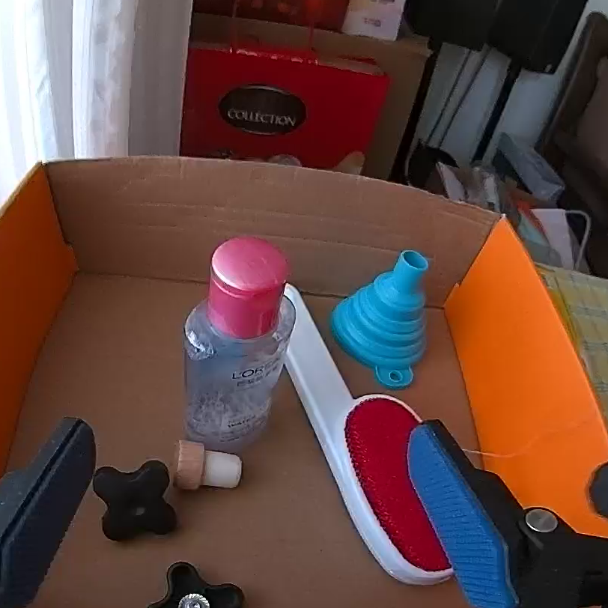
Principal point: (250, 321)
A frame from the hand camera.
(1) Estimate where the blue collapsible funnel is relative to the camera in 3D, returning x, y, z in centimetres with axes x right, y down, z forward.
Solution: 8.0, 1.2, 27.7
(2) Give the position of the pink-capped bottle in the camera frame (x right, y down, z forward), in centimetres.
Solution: -0.6, 1.2, 17.1
